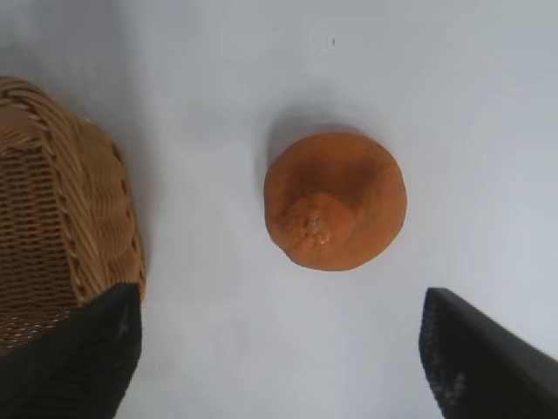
The distance of the basket near (x=62, y=209) from the spot at (x=337, y=220) is about 14 centimeters.
The scene depth at the basket near (x=62, y=209) is 22 centimeters.
Between the spot at (x=257, y=336) and the orange near (x=336, y=202), the distance is 14 centimeters.
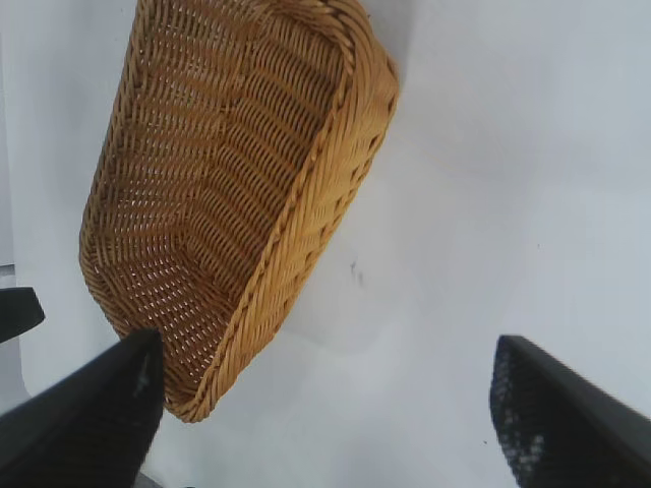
The distance of the spot at (x=151, y=129) from the spot at (x=164, y=47) is about 6 centimeters.
The scene depth at the spot at (x=419, y=394) is 32 centimeters.
Between the spot at (x=475, y=275) and the spot at (x=60, y=269), the distance is 49 centimeters.
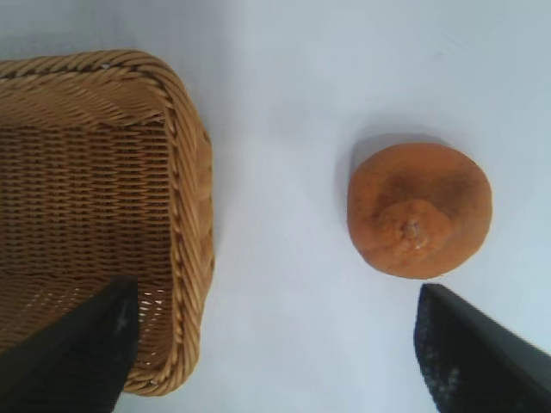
The distance of the spot at (x=80, y=215) from the spot at (x=114, y=326) is about 27 centimeters.
The scene depth at the orange near (x=418, y=208) is 23 centimeters.
Between the orange near (x=418, y=208) and the spot at (x=388, y=63), the distance is 11 centimeters.
